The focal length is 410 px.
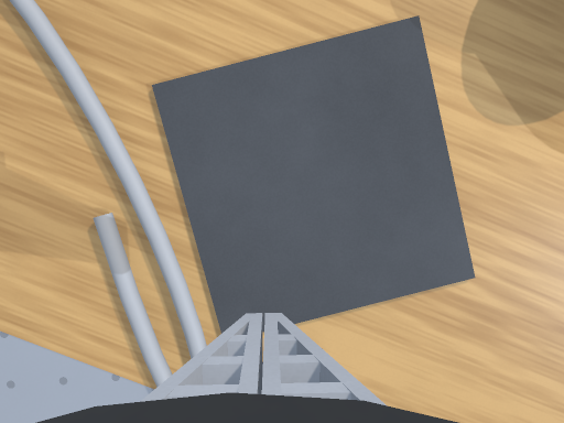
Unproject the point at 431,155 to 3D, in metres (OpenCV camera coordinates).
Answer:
(0.055, -0.021, 0.151)

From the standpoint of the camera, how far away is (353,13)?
0.486ft

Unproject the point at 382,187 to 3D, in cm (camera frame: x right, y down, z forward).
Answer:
(3.8, -0.9, 15.2)

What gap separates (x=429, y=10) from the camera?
5.85 inches

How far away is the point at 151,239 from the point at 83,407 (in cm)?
7.5

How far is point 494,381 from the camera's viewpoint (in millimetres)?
162

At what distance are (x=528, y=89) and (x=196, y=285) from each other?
0.145 m

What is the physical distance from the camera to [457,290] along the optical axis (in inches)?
6.24

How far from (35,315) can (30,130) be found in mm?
70

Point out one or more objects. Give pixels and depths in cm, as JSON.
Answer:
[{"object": "tile", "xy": [317, 176], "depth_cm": 15.1}]

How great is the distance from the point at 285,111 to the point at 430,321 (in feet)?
0.322

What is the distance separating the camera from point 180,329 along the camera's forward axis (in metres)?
0.158

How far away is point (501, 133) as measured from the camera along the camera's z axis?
0.503 feet

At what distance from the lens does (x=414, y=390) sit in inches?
6.38

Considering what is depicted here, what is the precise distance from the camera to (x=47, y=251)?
0.506 ft
